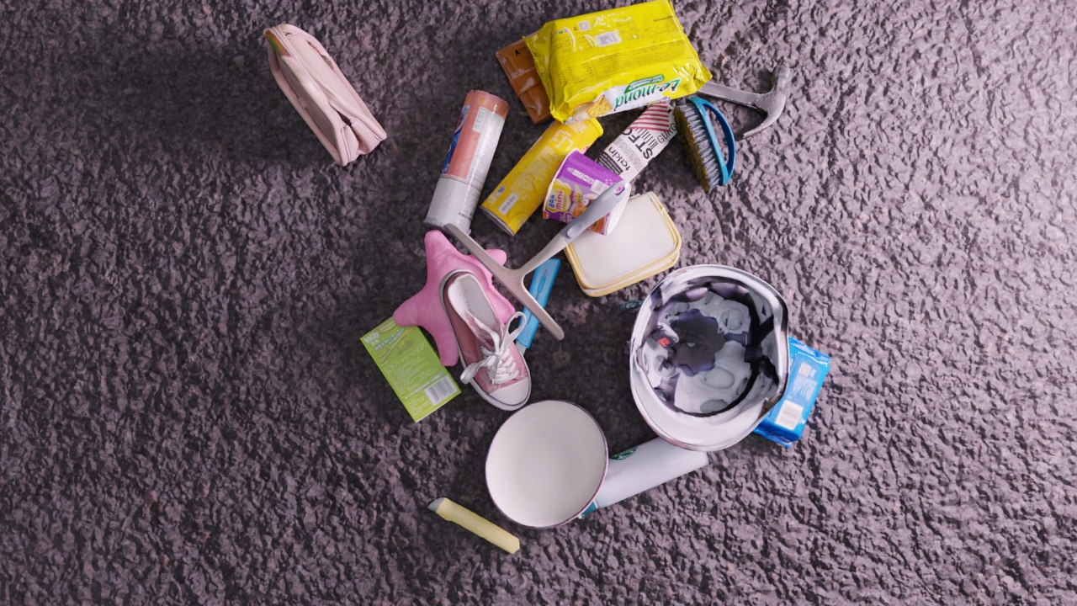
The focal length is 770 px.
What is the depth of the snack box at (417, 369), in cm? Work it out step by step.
Opposite edges: (382, 322), (439, 407)
Physical size across the line of sight ~ 15.7 cm
Apparent size = sqrt((439 - 382)**2 + (407 - 322)**2) = 102 px
Depth = focal length * physical size / apparent size = 770 * 15.7 / 102 = 118.5 cm
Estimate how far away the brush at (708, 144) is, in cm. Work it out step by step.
Opposite edges: (691, 96), (724, 186)
Physical size across the line of sight ~ 14.4 cm
Apparent size = sqrt((724 - 691)**2 + (186 - 96)**2) = 96 px
Depth = focal length * physical size / apparent size = 770 * 14.4 / 96 = 115.5 cm
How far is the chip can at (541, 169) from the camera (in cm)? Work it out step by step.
Opposite edges: (592, 118), (498, 225)
Physical size across the line of sight ~ 21.7 cm
Apparent size = sqrt((592 - 498)**2 + (225 - 118)**2) = 142 px
Depth = focal length * physical size / apparent size = 770 * 21.7 / 142 = 117.7 cm
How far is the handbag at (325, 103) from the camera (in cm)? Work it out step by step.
Opposite edges: (270, 27), (365, 154)
Physical size across the line of sight ~ 22.7 cm
Apparent size = sqrt((365 - 270)**2 + (154 - 27)**2) = 159 px
Depth = focal length * physical size / apparent size = 770 * 22.7 / 159 = 109.9 cm
